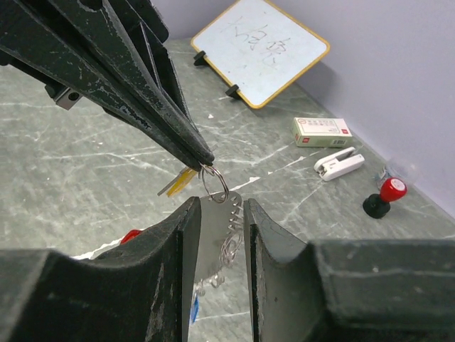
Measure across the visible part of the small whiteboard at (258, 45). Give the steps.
Real size ~ 21.0 cm
Edges: (224, 78), (290, 17)
Size in pixels = sqrt((290 - 224)**2 + (78 - 17)**2) = 90 px
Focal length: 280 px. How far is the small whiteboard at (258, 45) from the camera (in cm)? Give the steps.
Depth = focal length * real size / size in pixels = 280 * 21.0 / 90 = 65.3 cm
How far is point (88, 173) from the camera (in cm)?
45.2
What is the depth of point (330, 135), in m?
0.559
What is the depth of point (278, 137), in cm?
58.5
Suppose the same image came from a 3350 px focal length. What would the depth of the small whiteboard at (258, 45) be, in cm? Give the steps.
Depth = focal length * real size / size in pixels = 3350 * 21.0 / 90 = 781.7 cm
